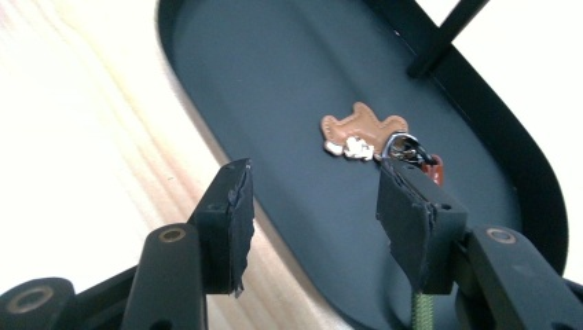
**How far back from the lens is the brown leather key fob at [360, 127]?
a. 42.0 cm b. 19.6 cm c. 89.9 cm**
b. 19.6 cm

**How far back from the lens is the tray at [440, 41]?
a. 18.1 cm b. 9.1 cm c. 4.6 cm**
a. 18.1 cm

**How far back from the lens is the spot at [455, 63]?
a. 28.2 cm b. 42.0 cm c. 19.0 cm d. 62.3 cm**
c. 19.0 cm

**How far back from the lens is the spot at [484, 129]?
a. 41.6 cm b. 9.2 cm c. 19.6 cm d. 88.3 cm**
c. 19.6 cm

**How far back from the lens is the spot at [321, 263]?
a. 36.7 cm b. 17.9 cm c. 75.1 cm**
b. 17.9 cm

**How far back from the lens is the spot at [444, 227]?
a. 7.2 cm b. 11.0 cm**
a. 7.2 cm

